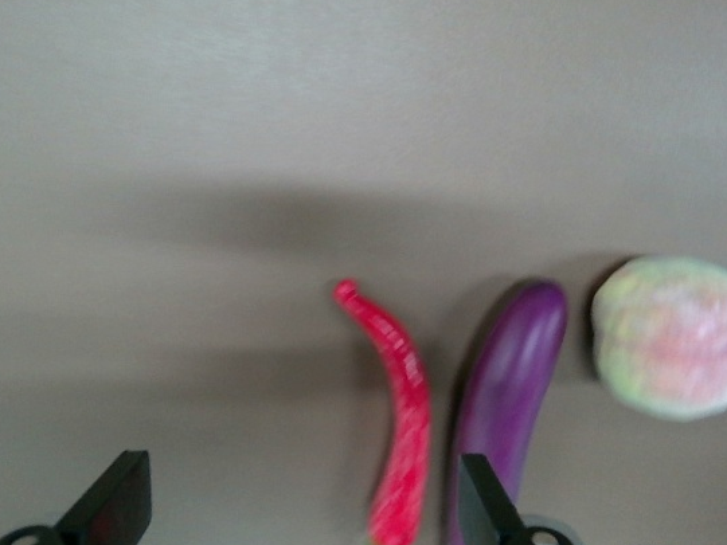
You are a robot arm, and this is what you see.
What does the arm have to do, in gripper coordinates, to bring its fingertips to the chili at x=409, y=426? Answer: Right by 1.9 in / down by 1.3 in / forward by 4.4 in
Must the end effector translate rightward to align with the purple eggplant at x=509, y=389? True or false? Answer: True
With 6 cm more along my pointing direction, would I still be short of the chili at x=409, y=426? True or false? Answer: True
